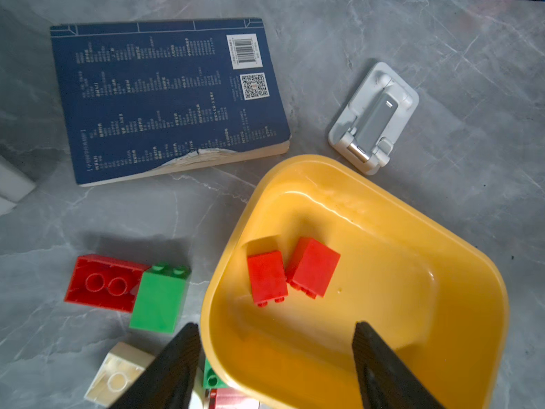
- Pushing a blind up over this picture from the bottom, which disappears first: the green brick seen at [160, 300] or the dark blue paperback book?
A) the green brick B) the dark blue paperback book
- A
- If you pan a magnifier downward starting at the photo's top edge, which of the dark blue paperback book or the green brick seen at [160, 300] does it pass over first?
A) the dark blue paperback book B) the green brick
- A
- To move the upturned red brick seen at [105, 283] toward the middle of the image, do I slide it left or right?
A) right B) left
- A
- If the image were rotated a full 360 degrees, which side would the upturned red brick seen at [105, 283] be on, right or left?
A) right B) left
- B
